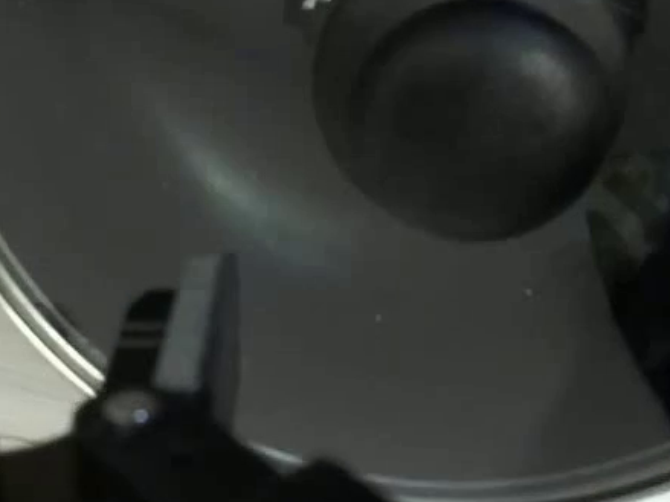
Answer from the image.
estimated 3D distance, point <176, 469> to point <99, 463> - 0.8 centimetres
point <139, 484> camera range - 10.7 centimetres
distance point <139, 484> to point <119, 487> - 0.3 centimetres
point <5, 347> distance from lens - 40.6 centimetres
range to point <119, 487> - 10.8 centimetres
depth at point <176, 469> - 10.8 centimetres
